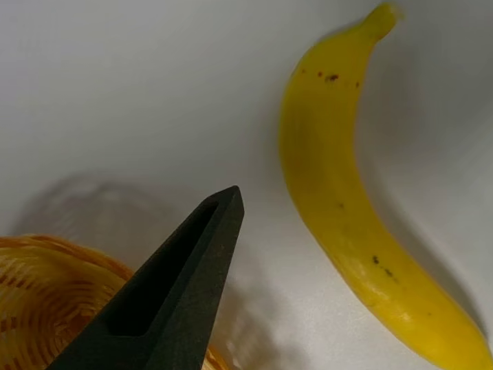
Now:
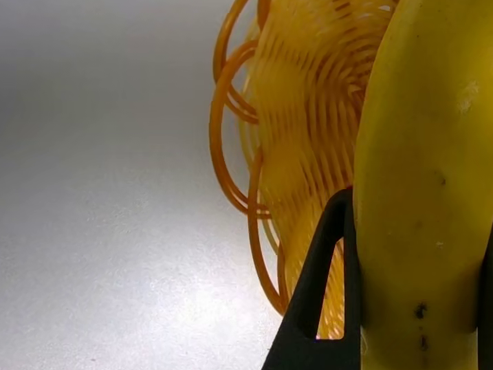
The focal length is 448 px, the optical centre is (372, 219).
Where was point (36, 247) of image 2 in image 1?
out of view
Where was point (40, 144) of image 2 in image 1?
out of view
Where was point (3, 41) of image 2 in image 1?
out of view
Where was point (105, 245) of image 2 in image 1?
out of view
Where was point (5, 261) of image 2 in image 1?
out of view
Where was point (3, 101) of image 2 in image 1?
out of view
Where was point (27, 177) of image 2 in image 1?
out of view
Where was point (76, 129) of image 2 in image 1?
out of view
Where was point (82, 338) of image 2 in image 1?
out of view
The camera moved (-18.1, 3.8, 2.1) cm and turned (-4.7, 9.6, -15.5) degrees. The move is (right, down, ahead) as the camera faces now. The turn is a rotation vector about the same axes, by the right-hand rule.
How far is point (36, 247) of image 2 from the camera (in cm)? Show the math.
Match in image 1: out of view, so can't triangulate
Depth by eye ~ 16.4 cm
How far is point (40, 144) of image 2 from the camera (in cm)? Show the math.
Match in image 1: out of view, so can't triangulate
Depth by eye ~ 15.6 cm
